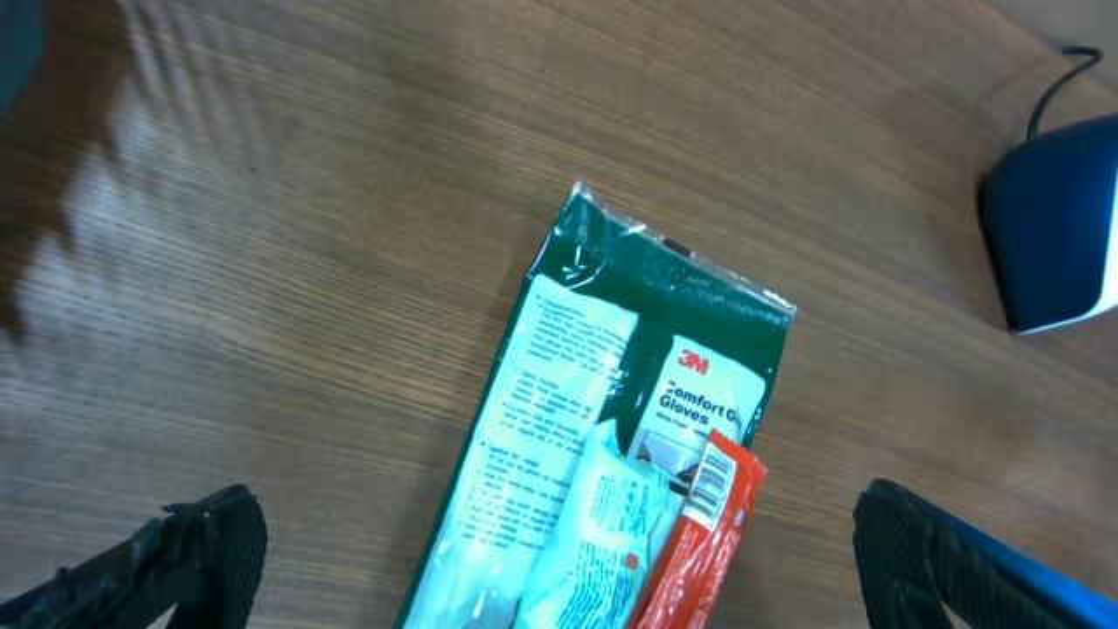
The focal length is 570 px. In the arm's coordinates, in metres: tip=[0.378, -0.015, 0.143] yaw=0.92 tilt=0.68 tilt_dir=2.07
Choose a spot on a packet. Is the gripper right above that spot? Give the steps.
Packet: pixel (676, 600)
Where the gripper would land: (441, 448)
Offset right in the picture ≈ 0.085 m
Offset up in the picture ≈ -0.054 m
Picture right, in the arm's axes = (cos(yaw), sin(yaw)) = (cos(0.92), sin(0.92)) = (0.606, 0.796)
Picture up, in the arm's axes = (-sin(yaw), cos(yaw)) = (-0.796, 0.606)
Move = offset right × picture right + offset up × picture up = 0.085 × (0.606, 0.796) + (-0.054) × (-0.796, 0.606) = (0.094, 0.035) m
New position = tip + move = (0.378, -0.015) + (0.094, 0.035) = (0.472, 0.020) m
Length of the move = √(0.094² + 0.035²) = 0.100 m
Lined up (within 0.02 m)? 0.100 ≥ 0.02, so no
